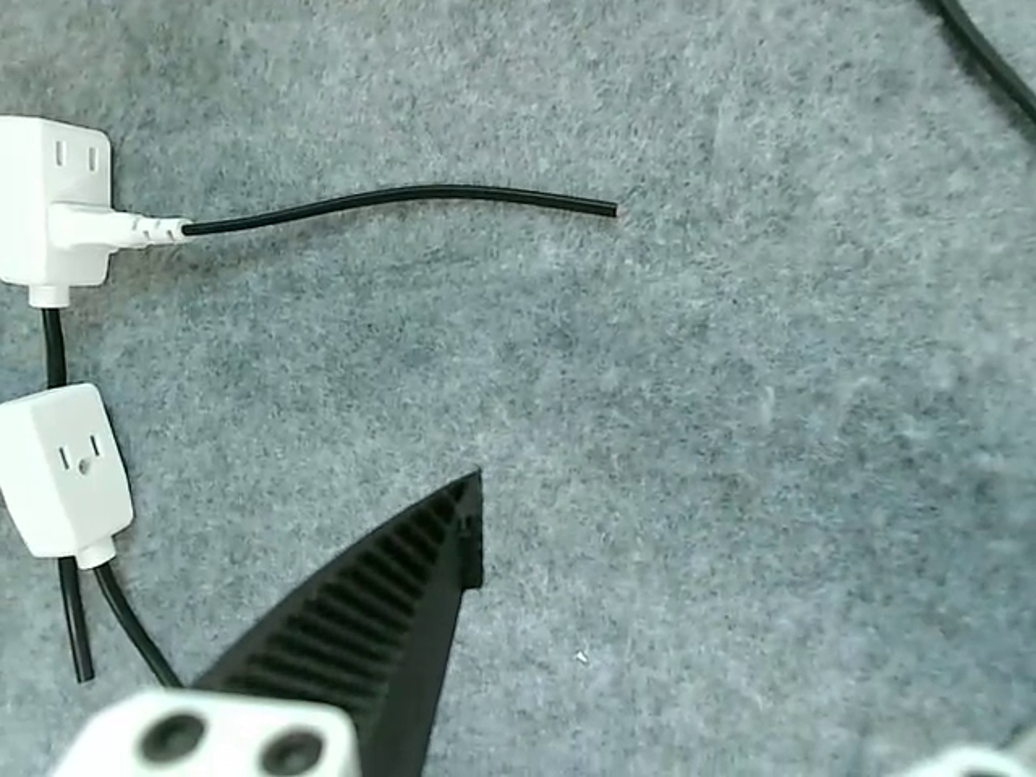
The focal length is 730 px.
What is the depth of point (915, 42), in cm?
17.9
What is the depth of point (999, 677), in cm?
18.1
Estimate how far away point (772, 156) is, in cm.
18.8
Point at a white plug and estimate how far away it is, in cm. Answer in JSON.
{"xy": [62, 473], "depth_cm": 21.6}
